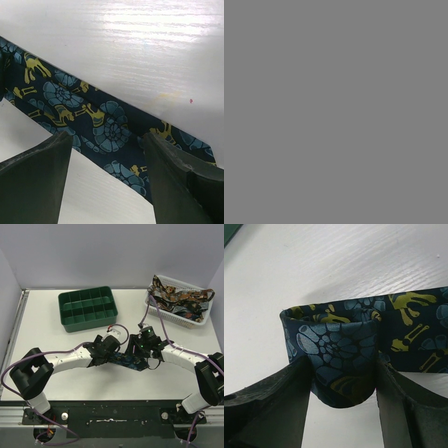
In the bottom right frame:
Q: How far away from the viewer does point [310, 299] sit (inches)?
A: Close to 8 inches.
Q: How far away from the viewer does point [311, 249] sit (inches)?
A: Close to 8 inches.
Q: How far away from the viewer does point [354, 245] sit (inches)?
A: Close to 7 inches.
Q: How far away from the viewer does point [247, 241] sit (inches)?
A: Close to 9 inches.
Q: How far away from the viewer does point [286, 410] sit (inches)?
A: Close to 4 inches.
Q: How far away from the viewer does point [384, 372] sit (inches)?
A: Close to 4 inches.
